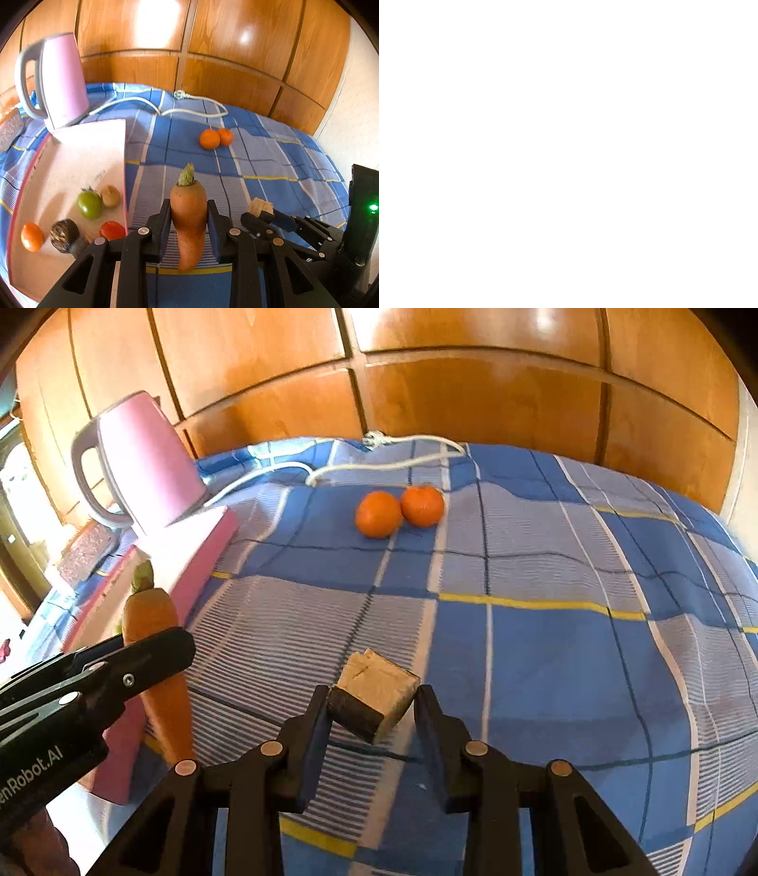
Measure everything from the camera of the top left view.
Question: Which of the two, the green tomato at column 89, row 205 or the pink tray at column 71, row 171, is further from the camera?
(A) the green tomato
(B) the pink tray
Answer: B

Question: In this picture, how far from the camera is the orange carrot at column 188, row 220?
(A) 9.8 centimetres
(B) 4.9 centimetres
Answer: A

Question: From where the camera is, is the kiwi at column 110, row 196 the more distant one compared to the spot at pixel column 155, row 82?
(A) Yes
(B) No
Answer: B

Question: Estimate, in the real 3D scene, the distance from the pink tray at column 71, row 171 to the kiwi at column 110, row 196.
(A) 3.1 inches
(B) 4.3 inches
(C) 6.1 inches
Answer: B

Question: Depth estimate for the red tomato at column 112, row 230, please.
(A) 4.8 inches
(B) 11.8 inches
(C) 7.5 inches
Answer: A

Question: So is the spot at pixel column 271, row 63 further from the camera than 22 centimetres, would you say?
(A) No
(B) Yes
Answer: B

